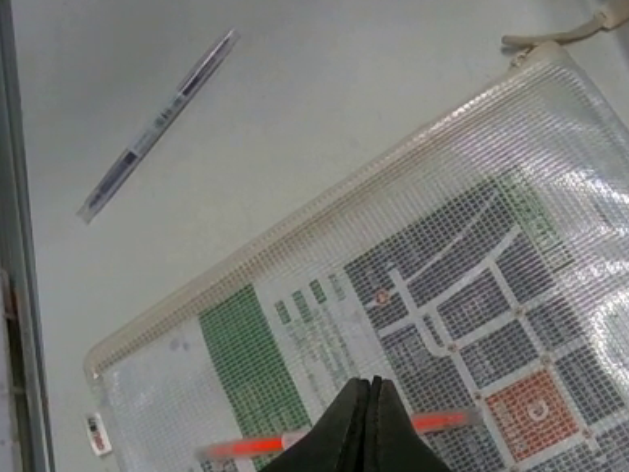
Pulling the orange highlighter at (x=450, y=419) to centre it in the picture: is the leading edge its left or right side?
Left.
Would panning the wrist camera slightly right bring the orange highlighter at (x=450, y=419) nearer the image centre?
Yes.
